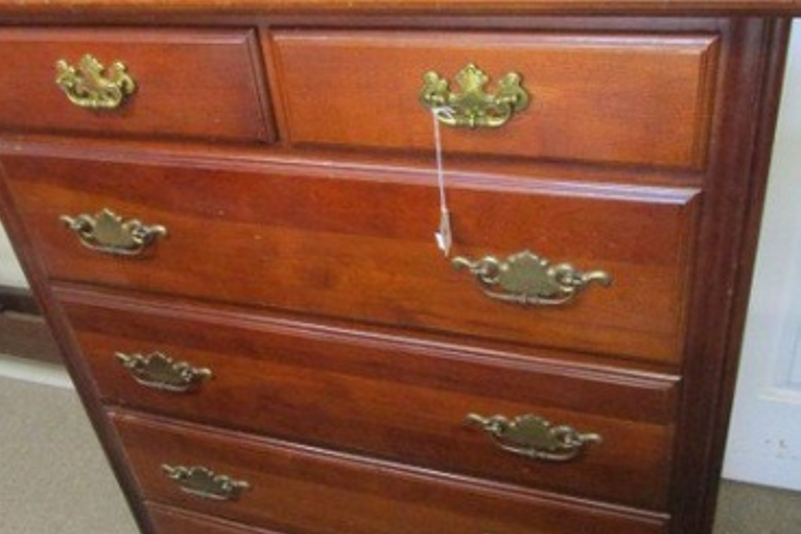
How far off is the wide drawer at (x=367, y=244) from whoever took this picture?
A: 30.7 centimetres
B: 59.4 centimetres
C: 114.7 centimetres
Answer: C
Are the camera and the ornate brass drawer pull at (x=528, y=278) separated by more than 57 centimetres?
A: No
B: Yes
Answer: B
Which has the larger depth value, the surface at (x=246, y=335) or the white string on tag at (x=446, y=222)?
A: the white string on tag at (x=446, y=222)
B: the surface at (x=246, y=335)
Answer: B
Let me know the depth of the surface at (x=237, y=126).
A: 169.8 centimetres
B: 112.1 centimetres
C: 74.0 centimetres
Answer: B
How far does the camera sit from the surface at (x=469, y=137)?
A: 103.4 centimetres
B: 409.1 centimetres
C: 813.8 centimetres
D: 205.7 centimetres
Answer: A
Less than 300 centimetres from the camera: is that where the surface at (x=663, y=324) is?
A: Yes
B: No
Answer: A
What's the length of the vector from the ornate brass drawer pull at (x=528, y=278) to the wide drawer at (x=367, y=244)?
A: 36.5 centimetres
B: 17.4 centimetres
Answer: B
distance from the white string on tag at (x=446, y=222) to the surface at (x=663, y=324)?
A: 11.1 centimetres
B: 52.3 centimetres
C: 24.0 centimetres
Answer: C
